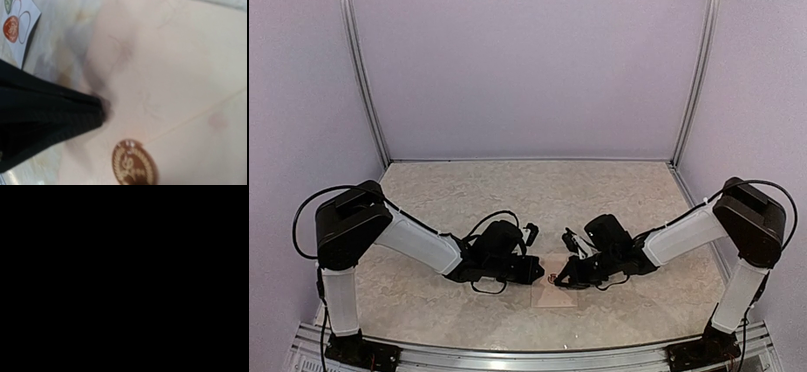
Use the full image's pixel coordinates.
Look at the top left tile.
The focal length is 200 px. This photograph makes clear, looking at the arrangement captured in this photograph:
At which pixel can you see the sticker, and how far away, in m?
[133, 164], 0.094 m

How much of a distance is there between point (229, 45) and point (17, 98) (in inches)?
3.47

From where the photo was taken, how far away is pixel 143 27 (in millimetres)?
88

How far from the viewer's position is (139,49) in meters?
0.090

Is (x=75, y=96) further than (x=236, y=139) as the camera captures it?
Yes

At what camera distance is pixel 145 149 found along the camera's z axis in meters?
0.089

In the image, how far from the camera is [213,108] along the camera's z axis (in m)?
0.069

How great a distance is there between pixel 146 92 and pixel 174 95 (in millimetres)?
14

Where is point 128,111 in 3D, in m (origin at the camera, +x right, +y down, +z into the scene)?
(0.003, 0.009, 0.095)

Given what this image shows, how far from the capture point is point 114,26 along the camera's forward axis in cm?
9.9

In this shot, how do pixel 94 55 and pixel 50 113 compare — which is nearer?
pixel 50 113

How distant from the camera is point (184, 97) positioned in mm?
76

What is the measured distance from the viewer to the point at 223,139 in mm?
66

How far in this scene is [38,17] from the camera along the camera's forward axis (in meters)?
0.158

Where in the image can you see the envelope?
[173,77]

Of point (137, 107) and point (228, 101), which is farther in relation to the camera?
point (137, 107)

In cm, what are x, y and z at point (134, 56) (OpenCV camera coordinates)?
(0.6, -1.7, 9.2)

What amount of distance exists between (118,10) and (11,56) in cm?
16.5
